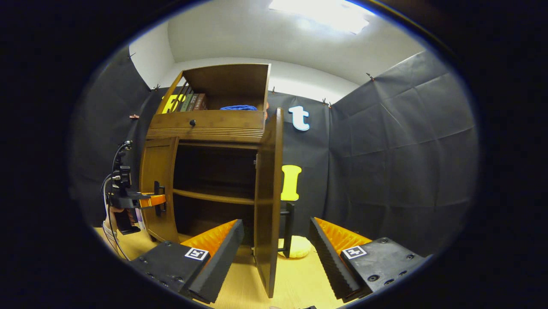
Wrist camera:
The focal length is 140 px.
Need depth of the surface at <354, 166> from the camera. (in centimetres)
Roughly 84.3 cm.
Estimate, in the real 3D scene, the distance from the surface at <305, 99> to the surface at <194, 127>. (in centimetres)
Roughly 113.6 cm.
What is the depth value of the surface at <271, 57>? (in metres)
Roughly 1.749 m.
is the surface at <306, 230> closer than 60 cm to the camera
No.
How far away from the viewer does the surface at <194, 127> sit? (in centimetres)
Roughly 45.7 cm.
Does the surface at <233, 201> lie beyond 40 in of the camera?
No.
